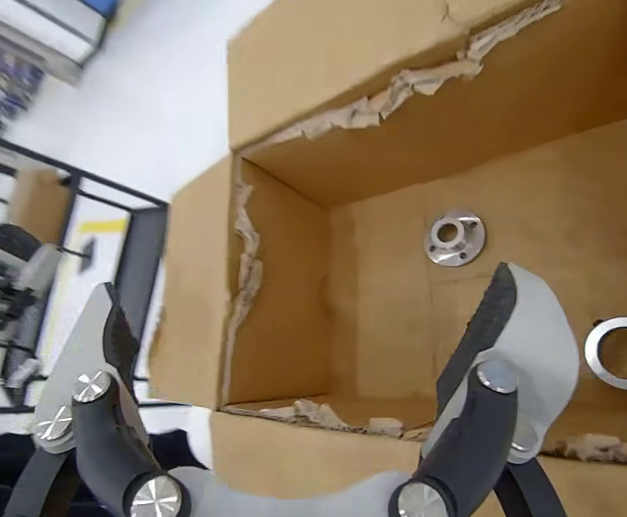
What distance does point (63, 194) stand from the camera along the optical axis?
1033mm

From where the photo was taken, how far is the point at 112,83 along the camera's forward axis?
3254 millimetres

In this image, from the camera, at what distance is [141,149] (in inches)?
97.91

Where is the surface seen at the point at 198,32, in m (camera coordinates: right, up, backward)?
(-0.806, 1.544, -2.379)

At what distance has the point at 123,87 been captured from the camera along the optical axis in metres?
3.055

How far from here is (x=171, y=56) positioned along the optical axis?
2554 mm

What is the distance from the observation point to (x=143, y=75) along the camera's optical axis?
2.831 metres

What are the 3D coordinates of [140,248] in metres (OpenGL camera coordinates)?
(-0.739, 0.040, -1.479)

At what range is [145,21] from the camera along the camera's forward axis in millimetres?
3125

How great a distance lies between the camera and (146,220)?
1495 millimetres

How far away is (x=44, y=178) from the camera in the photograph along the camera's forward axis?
1.008 meters
